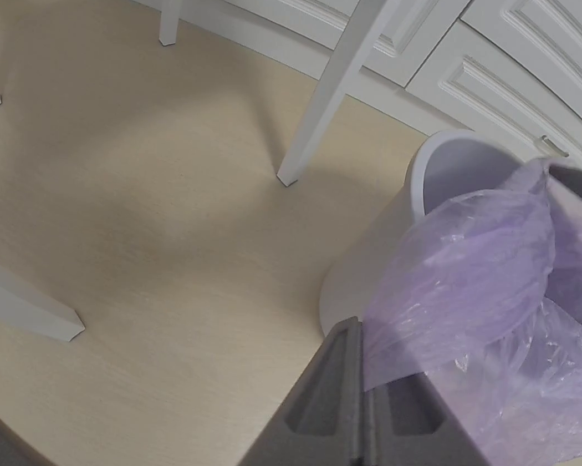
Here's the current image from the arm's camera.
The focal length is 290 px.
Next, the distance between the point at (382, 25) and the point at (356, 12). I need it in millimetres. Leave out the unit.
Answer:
26
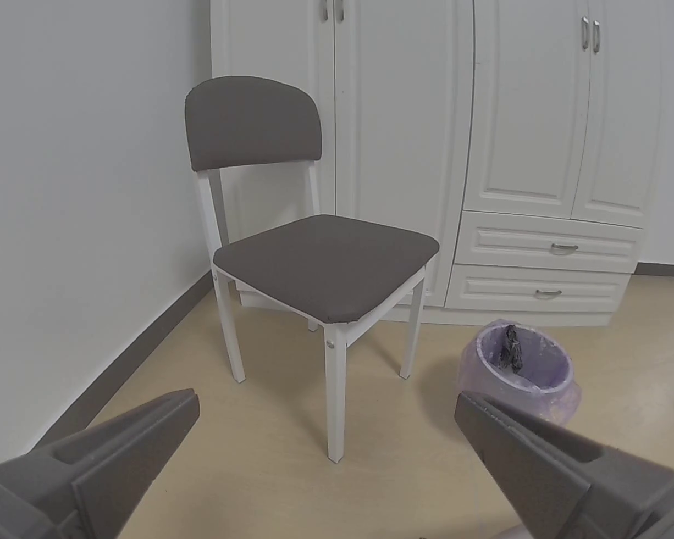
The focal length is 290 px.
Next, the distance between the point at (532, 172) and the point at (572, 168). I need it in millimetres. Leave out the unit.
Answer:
149
